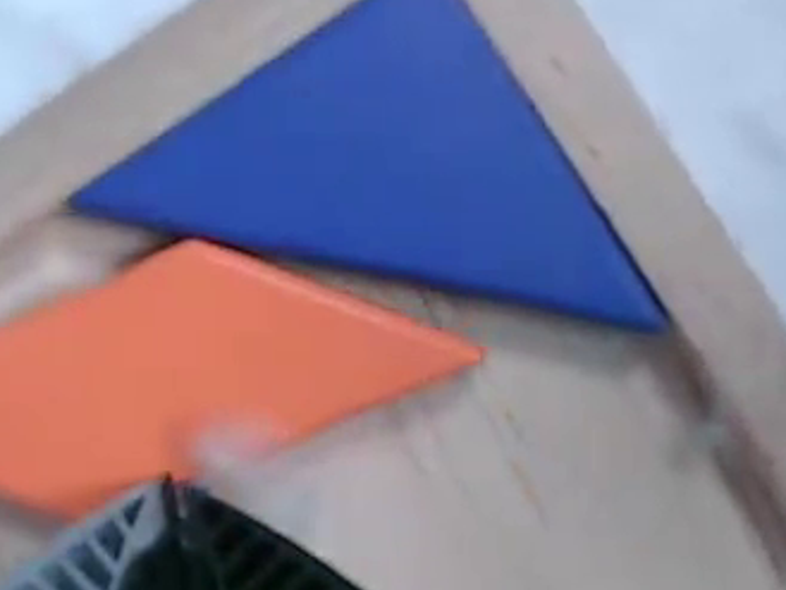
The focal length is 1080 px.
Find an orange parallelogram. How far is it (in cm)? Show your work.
Position in the image: (142, 378)
Endpoints: (108, 281), (191, 476)
Size in the image = √((191 - 108)² + (476 - 281)²) = 212 px
Real size ≈ 2.4 cm
Distance = focal length · real size / size in the image = 1080 · 2.4 / 212 = 12.2 cm
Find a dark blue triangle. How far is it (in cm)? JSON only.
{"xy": [395, 149], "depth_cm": 11.6}
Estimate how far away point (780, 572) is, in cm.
12.3
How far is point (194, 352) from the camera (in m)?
0.120
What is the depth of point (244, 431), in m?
0.122
